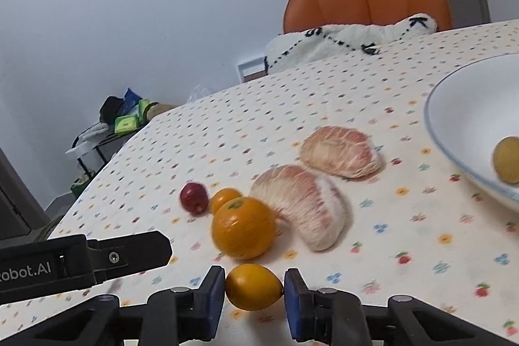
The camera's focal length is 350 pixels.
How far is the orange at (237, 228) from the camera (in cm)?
20.8
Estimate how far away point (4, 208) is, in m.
2.340
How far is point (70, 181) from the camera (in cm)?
242.6
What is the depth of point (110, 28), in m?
1.690
